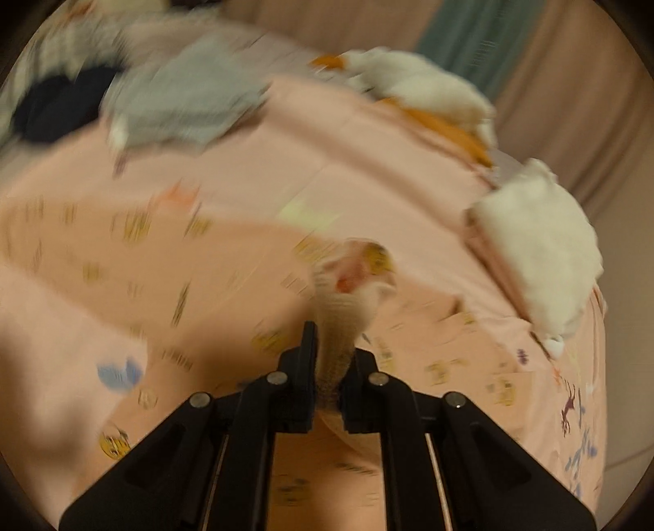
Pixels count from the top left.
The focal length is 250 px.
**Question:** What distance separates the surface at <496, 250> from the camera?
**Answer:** approx. 311 millimeters

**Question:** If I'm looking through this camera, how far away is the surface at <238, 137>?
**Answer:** approx. 331 millimeters

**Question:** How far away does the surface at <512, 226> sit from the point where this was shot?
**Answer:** approx. 283 millimeters

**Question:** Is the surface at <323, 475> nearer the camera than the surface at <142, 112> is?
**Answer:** yes

